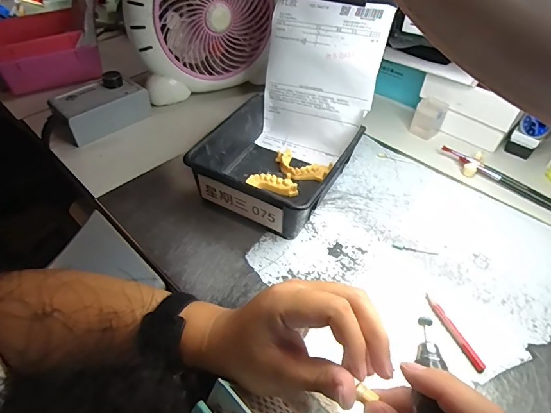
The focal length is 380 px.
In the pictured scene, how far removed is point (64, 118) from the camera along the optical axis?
0.511m

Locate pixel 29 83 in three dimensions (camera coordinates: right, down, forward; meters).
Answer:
(-0.403, -0.202, 0.591)

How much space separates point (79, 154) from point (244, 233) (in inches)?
11.70

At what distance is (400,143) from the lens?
1.898 ft

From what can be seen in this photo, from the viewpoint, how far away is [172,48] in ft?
1.877

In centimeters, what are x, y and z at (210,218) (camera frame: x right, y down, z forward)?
(-7.9, 1.4, 45.0)

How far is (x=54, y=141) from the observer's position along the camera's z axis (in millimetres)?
523

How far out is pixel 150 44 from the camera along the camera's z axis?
55.2 centimetres

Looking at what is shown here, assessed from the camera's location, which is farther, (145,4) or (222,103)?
(222,103)

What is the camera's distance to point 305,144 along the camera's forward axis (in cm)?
54.6

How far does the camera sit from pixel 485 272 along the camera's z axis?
1.358 feet

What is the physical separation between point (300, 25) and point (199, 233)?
292mm

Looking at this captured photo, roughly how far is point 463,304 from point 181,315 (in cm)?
27.2

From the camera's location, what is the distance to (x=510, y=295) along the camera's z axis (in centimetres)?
39.5

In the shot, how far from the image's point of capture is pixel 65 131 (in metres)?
0.519

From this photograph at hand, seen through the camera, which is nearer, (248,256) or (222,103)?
(248,256)

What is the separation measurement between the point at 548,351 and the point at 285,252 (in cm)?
25.3

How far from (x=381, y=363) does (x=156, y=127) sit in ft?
1.706

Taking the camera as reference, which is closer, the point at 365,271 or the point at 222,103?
the point at 365,271

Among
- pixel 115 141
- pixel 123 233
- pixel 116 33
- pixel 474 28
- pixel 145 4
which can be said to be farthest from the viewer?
pixel 116 33

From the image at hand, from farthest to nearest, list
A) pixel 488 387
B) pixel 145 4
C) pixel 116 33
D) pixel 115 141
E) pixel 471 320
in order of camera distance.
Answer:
1. pixel 116 33
2. pixel 115 141
3. pixel 145 4
4. pixel 471 320
5. pixel 488 387

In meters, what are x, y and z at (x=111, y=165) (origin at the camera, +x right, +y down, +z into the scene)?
(-0.264, -0.066, 0.591)

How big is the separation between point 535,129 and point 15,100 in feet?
2.596
